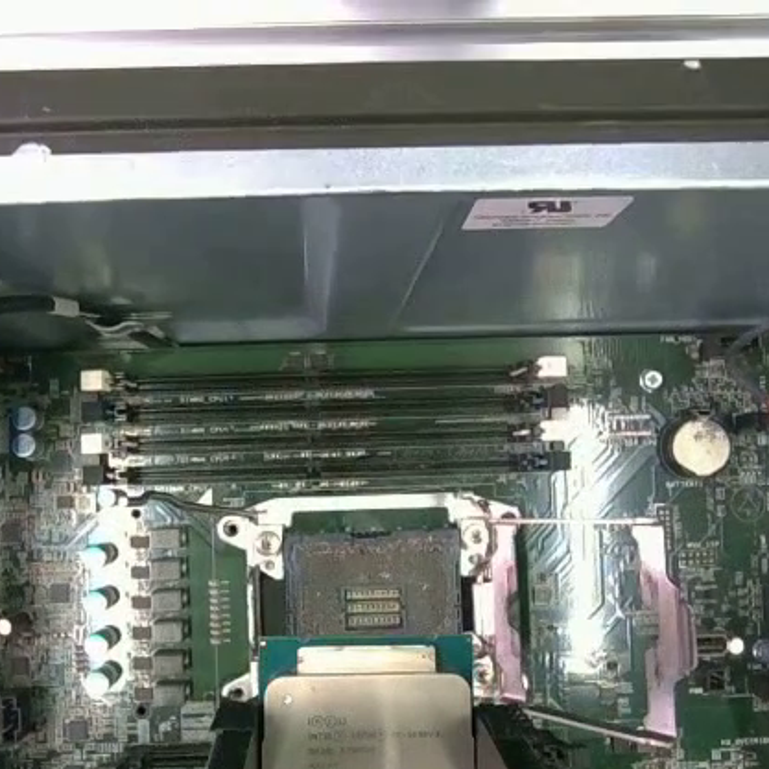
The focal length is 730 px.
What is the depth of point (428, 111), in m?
0.103
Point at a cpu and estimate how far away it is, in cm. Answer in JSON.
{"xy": [362, 760], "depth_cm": 14.4}
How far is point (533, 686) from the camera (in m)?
0.249
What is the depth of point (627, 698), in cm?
24.9
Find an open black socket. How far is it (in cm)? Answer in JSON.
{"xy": [375, 583], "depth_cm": 24.6}
